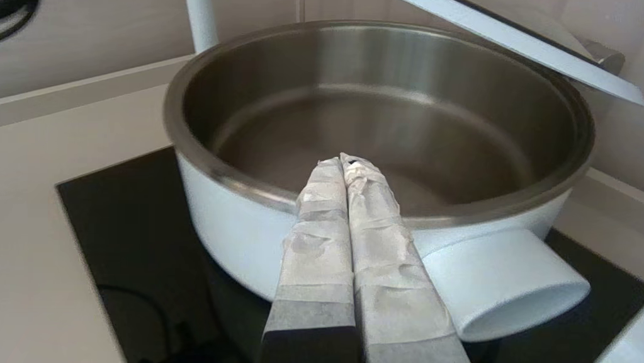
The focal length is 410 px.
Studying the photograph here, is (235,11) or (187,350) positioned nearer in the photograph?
(187,350)

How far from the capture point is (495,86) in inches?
15.33

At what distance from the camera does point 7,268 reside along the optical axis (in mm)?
328

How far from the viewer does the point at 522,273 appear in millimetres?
190

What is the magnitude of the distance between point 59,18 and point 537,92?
0.57 m

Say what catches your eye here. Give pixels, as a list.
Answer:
- lid (486, 28)

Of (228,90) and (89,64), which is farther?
(89,64)

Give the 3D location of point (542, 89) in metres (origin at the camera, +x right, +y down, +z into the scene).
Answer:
(0.184, -0.076, 0.340)

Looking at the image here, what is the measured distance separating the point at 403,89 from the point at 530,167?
6.96 inches

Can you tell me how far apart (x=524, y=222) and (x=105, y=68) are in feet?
1.91

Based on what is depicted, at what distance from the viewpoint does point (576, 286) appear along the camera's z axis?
0.20 m

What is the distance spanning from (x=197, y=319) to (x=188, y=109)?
0.16m

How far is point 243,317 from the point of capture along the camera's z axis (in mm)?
295

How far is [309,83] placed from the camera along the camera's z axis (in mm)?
472

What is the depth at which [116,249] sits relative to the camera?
0.34 metres

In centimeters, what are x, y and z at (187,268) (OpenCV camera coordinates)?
(-11.2, 7.2, 33.0)

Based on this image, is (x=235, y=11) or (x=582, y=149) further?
(x=235, y=11)

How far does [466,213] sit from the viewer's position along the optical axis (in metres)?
0.20
